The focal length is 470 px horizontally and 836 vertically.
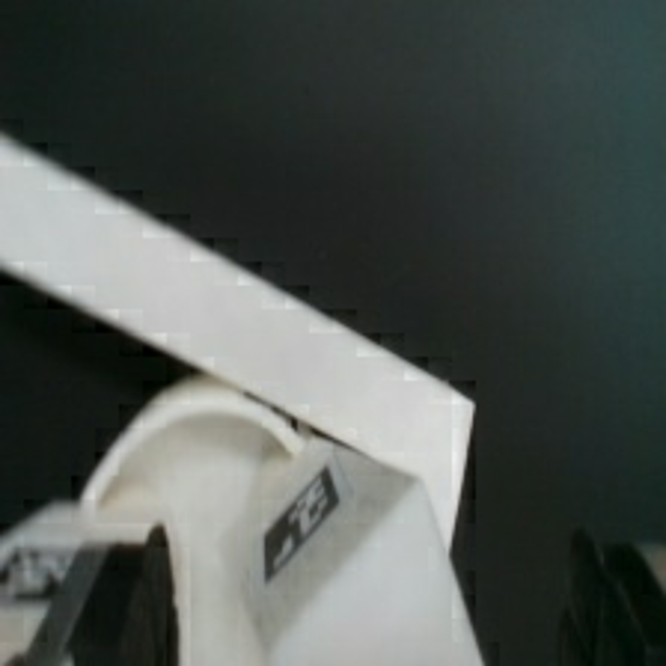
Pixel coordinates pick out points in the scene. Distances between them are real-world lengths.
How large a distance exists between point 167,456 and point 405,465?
0.083 meters

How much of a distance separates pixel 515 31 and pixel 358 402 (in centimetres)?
10.8

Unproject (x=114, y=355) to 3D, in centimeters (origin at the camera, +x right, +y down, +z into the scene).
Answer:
(-8.2, 0.6, 17.3)

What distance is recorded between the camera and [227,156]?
17.6 centimetres

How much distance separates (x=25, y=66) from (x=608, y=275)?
22.9 cm

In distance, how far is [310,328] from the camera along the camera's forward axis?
0.152 m

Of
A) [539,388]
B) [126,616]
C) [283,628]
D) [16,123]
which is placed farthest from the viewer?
[539,388]

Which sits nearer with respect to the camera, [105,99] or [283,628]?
[283,628]

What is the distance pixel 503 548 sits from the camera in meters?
0.196

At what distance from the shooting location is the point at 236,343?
149mm

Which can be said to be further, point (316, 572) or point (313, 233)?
point (313, 233)

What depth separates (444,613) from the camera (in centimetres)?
8.8

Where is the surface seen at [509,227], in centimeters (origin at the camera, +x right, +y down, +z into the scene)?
(7.0, -2.3, 19.1)

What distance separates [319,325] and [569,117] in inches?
4.64

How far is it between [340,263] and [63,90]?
0.345ft

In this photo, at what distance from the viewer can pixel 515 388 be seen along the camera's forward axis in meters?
0.194

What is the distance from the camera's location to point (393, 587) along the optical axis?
0.087m

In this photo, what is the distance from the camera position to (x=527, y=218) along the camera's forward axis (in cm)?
19.2

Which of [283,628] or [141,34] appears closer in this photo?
[283,628]

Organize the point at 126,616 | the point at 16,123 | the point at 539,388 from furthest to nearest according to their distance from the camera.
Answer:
the point at 539,388 > the point at 16,123 > the point at 126,616

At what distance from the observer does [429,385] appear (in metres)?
0.158

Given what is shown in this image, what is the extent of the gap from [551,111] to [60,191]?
0.178 meters

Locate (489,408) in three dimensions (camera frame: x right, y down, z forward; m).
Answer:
(0.062, 0.019, 0.193)
